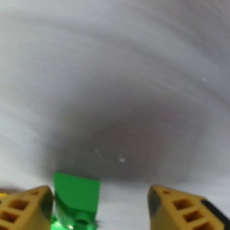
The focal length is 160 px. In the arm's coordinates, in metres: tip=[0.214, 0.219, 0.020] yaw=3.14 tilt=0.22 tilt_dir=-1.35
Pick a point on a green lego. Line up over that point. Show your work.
Green lego: at (76, 204)
Where the gripper would land: (106, 183)
Error right in the picture ≈ -0.015 m
Error up in the picture ≈ 0.005 m, ignoring height (the point only appears below the landing spot because of the viewpoint)
Picture right, in the arm's axes = (cos(yaw), sin(yaw)) = (cos(3.14), sin(3.14)) = (-1.000, 0.002)
Picture up, in the arm's axes = (-sin(yaw), cos(yaw)) = (-0.002, -1.000)
Move = error right × picture right + error up × picture up = -0.015 × (-1.000, 0.002) + 0.005 × (-0.002, -1.000) = (0.015, -0.005) m
Goal = tip + move = (0.214, 0.219) + (0.015, -0.005) = (0.229, 0.214) m
Length of the move = √(0.015² + (-0.005)²) = 0.016 m
Lined up already (within 0.02 m)? 0.016 < 0.02, so yes
